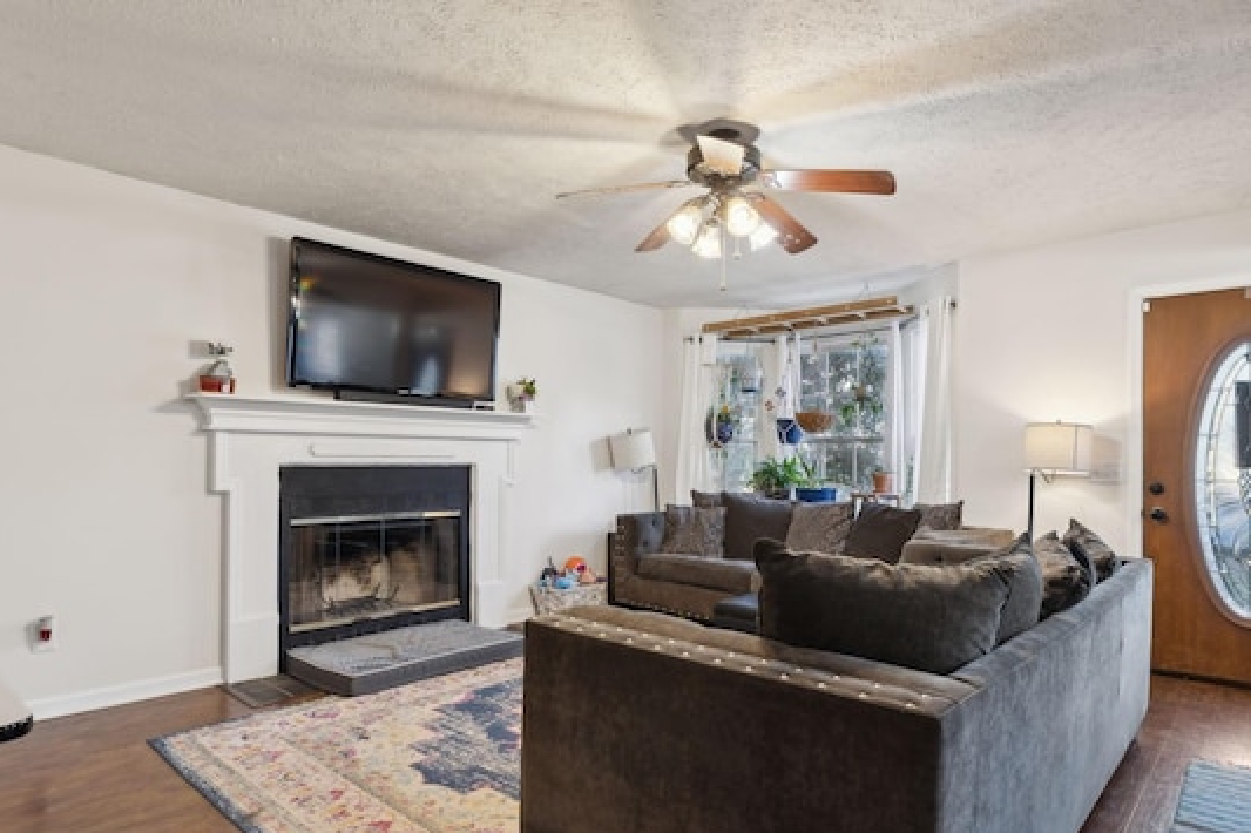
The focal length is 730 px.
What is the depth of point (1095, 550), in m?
2.553
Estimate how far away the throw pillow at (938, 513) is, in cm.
410.5
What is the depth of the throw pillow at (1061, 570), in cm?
207.8
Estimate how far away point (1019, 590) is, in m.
1.738
